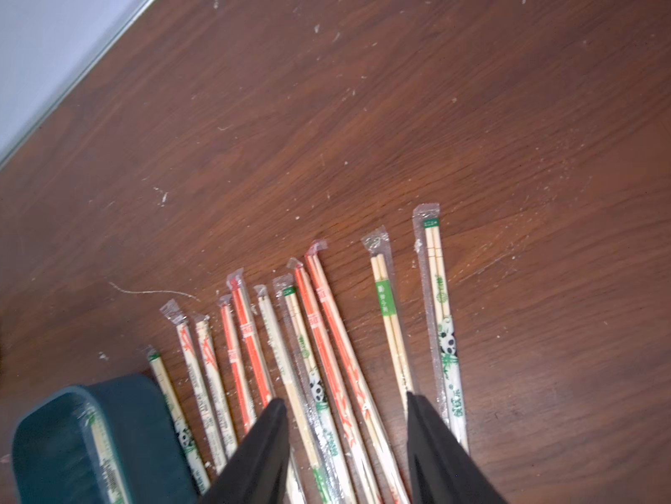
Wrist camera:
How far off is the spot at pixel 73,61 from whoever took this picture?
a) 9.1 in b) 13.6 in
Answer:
b
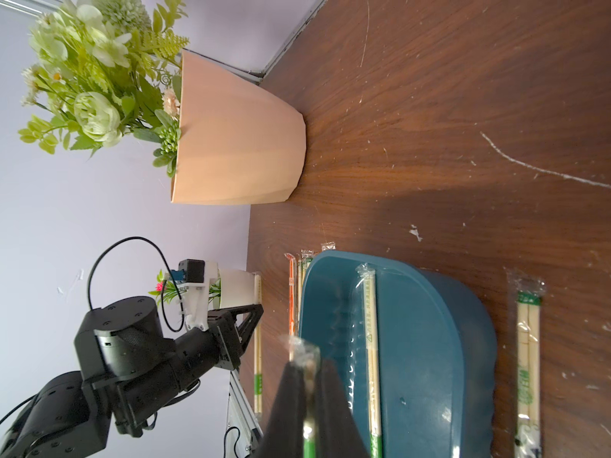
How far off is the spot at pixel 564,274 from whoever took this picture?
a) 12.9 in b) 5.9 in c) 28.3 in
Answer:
b
